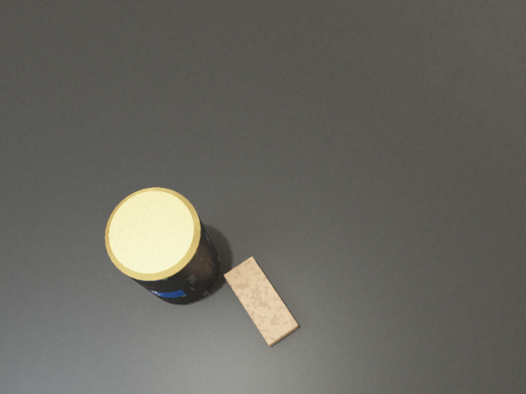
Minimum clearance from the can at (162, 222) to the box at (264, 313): 0.6 cm
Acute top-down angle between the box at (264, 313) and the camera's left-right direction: 57°
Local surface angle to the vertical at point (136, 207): 90°
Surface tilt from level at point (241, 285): 0°
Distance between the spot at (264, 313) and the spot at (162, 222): 12.9 cm
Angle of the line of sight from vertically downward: 19°
